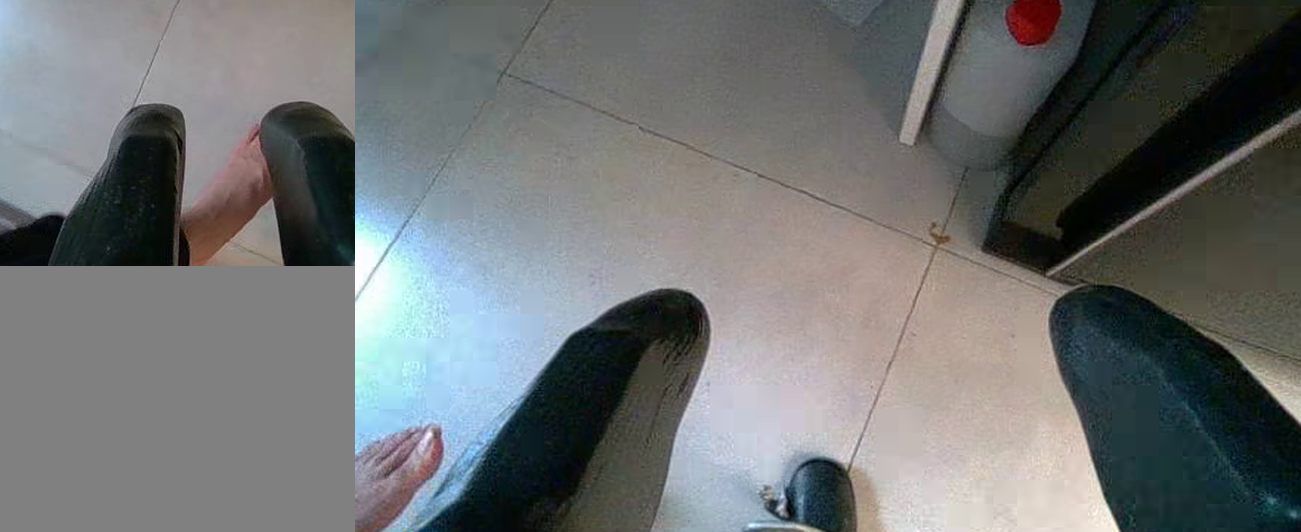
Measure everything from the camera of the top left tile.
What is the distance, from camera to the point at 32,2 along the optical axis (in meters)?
0.71

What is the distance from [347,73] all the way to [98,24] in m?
0.37

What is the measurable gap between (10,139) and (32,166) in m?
0.06

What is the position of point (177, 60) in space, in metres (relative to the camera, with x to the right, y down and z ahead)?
(0.000, -0.107, 0.665)

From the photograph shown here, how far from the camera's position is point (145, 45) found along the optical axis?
2.206 ft

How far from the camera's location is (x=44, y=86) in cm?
70.7

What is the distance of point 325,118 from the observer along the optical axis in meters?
0.08

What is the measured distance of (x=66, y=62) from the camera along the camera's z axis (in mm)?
698

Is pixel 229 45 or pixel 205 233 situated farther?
pixel 229 45

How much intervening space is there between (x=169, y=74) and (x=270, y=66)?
148mm

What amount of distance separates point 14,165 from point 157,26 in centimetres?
31.2

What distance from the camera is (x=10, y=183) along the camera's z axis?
0.73 metres

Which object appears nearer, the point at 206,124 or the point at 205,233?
the point at 205,233

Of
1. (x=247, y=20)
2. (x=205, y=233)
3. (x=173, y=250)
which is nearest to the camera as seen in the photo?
(x=173, y=250)

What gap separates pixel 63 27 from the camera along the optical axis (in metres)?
0.69

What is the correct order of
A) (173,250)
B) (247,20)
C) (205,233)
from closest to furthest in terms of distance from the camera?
(173,250)
(205,233)
(247,20)

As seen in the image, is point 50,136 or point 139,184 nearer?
point 139,184

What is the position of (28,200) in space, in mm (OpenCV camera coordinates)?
(-231, 104, 723)

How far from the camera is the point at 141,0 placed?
669 mm

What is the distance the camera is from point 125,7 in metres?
0.67

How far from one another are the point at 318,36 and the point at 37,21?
428 mm

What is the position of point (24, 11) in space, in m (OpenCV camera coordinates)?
(-0.240, -0.192, 0.709)

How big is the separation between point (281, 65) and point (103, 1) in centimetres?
28.5
